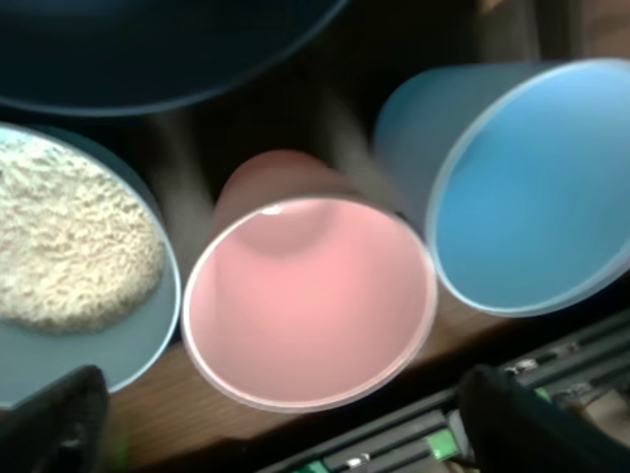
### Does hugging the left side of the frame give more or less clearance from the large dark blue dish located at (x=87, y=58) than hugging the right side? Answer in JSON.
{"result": "less"}

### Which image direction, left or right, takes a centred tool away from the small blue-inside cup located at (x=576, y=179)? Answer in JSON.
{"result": "left"}

